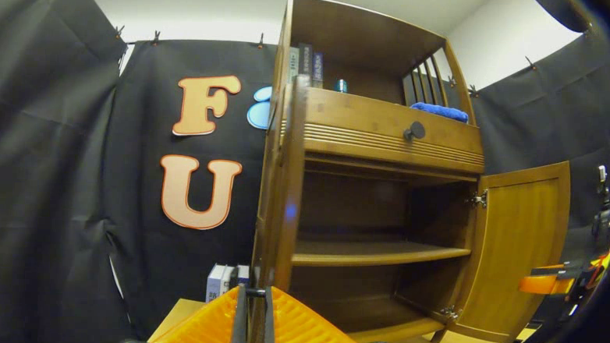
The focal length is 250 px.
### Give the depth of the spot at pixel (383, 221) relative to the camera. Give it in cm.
82.2 centimeters.

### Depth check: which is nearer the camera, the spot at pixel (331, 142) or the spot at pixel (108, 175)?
The spot at pixel (331, 142).

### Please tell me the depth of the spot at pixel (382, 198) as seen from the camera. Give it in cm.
82.6 centimeters.

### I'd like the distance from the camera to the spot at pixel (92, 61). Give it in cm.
56.8 centimeters.

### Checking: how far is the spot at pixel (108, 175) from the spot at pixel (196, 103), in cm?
46.8 centimeters.

